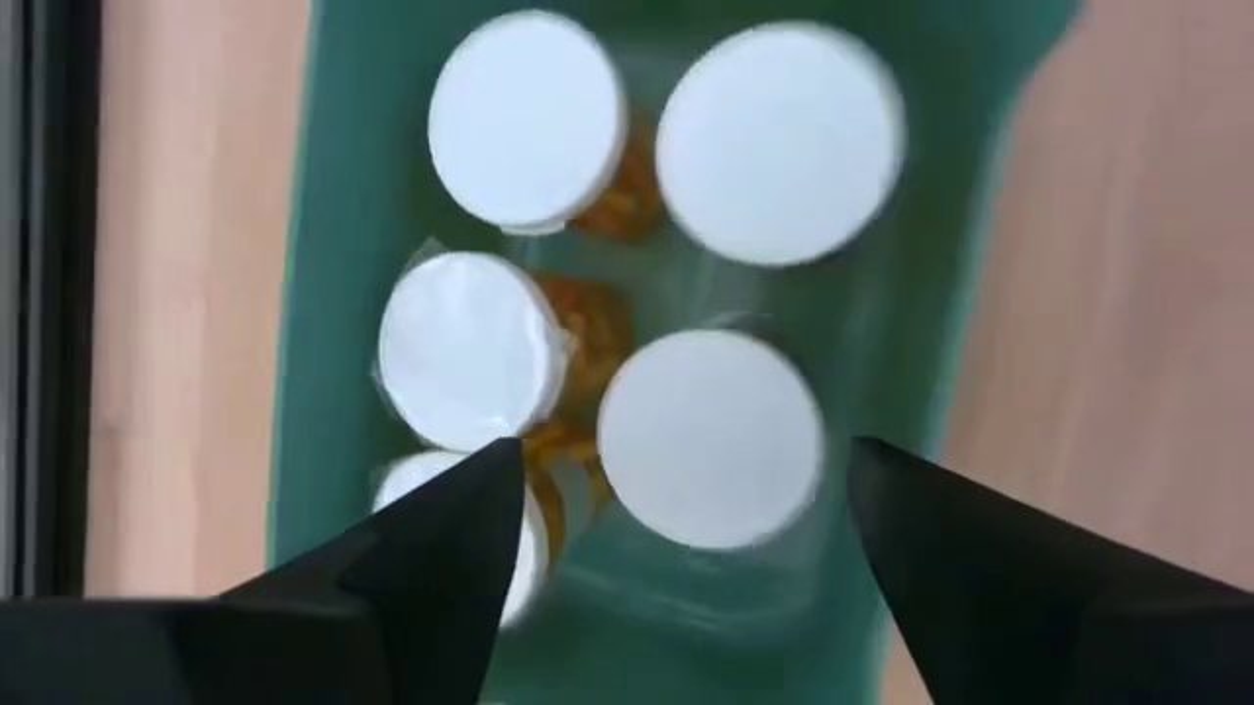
(1) Confirm or deny: the white cap @ <780, 128> is wider than 8 cm. True or false?
Solution: False.
